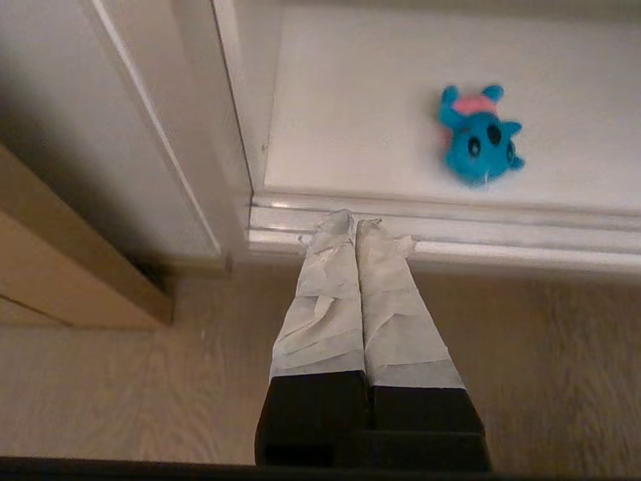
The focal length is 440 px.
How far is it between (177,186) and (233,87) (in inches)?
5.10

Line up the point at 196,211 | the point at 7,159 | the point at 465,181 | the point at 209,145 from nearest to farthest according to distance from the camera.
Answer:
the point at 7,159 → the point at 209,145 → the point at 196,211 → the point at 465,181

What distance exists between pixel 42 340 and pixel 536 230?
80.4cm

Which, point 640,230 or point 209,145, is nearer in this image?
point 209,145

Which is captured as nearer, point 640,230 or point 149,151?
point 149,151

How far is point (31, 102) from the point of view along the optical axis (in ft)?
1.169

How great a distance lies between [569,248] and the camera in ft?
2.278

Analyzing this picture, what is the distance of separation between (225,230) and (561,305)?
56.2 centimetres

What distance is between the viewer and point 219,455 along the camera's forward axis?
0.614 m

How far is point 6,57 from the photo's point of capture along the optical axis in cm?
31.2

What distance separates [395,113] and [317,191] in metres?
0.205

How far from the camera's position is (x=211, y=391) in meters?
0.649

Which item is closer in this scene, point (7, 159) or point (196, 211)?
point (7, 159)

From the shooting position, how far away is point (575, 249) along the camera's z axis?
0.695m

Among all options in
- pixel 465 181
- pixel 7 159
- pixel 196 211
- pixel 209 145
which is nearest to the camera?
pixel 7 159

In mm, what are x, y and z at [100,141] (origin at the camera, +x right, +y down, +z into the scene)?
(-209, -93, 406)

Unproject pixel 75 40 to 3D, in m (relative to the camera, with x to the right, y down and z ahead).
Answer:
(-0.171, -0.140, 0.299)

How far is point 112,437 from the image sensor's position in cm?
61.8

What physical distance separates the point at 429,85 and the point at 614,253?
0.415m

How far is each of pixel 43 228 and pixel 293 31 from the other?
2.121 feet

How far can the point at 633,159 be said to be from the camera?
2.462 ft

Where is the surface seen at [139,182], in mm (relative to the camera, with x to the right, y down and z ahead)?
(-201, -64, 476)

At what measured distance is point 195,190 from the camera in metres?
0.503
